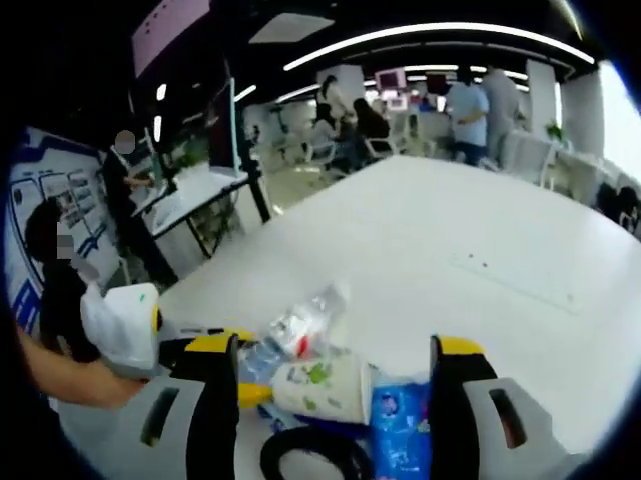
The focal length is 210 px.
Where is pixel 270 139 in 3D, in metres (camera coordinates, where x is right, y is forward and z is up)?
(-1.407, 4.405, 2.456)

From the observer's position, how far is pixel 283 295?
338mm

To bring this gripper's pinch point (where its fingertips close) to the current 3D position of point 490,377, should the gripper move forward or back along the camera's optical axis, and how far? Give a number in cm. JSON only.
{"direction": "back", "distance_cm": 7.3}

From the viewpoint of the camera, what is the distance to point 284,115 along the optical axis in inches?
174.07

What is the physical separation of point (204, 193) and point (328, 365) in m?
0.469

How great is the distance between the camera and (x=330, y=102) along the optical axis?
257.7 cm

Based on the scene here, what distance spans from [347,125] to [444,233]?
2.803 metres

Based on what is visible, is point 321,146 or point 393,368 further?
point 321,146

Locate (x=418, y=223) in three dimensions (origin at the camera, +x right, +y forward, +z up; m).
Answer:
(0.192, 0.438, 0.045)

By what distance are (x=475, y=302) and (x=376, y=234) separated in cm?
24.1

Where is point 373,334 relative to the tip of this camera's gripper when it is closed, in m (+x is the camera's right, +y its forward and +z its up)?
(0.043, 0.127, -0.063)

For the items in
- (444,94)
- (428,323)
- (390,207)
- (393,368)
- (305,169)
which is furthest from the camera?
(305,169)

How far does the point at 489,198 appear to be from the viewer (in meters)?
0.476

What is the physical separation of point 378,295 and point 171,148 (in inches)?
206.37

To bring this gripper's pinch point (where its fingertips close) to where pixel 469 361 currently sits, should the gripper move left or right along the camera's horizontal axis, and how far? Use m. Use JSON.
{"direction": "right", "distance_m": 0.049}

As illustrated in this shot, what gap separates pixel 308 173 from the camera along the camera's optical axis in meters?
3.454

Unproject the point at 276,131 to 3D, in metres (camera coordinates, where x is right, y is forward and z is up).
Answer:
(-1.314, 4.524, 2.742)

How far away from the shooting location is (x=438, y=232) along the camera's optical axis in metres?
0.398

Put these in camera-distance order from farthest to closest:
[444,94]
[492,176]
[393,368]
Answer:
[444,94], [492,176], [393,368]

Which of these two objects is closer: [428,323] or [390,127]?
[428,323]

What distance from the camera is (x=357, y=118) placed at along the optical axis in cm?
237.2

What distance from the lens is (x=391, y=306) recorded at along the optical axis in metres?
0.285

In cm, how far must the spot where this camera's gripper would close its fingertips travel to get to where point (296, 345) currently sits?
10.4

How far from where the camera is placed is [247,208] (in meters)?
1.857

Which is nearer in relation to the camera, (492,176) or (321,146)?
(492,176)

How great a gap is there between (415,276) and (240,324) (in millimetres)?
289

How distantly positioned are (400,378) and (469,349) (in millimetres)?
154
